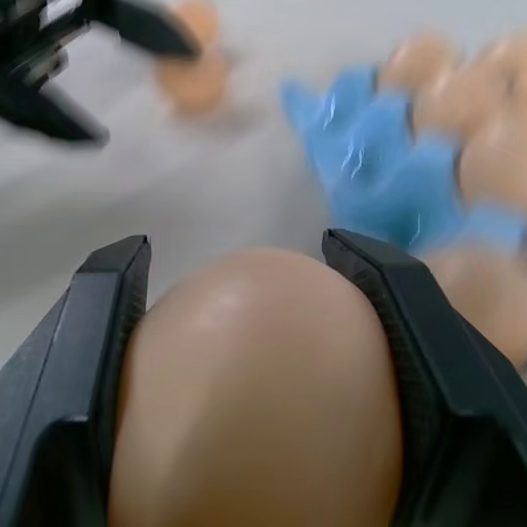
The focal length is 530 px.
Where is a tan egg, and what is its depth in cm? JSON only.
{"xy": [258, 397], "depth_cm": 6.0}
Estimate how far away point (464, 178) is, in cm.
19.8
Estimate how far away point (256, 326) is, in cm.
6.4
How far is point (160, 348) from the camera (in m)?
0.066
